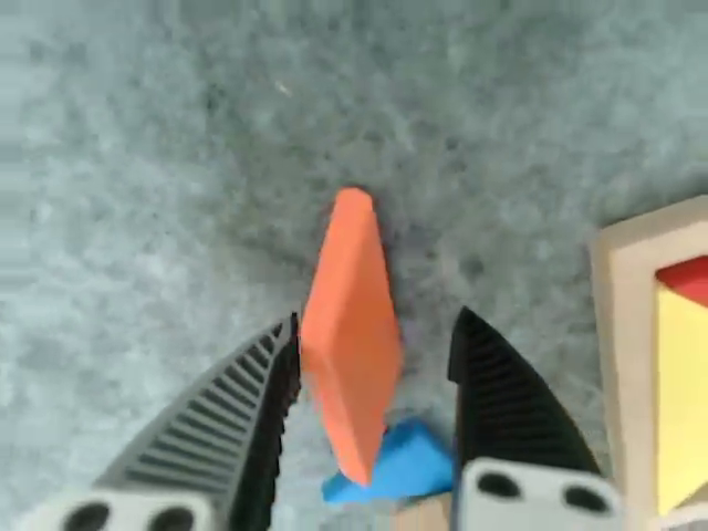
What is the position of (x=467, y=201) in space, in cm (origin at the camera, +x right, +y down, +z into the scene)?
(2.6, -1.5, 11.2)

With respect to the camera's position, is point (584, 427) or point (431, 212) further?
point (584, 427)

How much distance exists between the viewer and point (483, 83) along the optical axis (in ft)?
0.326

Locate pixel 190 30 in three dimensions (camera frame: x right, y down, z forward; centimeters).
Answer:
(-2.9, -4.3, 9.2)

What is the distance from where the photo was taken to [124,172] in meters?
0.105

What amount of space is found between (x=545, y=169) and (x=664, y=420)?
86 mm

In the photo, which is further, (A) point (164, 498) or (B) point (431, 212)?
(B) point (431, 212)

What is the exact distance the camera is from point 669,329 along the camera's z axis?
12.5 cm

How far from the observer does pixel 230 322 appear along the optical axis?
0.125m

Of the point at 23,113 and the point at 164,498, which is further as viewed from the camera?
the point at 23,113

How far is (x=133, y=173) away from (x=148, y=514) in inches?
2.64

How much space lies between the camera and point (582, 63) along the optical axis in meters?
0.098

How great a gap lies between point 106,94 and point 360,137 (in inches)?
1.97

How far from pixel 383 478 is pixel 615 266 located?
0.086 metres

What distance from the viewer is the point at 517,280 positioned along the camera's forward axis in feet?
0.403

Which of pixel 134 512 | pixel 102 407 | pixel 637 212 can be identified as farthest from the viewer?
pixel 102 407

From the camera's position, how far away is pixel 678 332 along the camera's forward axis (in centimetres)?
12.6

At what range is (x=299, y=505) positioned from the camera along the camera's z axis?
0.161 m

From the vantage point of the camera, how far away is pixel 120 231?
0.367 ft

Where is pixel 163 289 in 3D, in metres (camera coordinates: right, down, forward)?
(-0.045, 0.005, 0.120)

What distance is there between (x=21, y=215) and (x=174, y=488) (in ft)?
0.232

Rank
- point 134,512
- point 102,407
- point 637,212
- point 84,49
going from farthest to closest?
point 102,407 > point 637,212 > point 84,49 > point 134,512

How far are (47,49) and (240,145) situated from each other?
0.038 meters
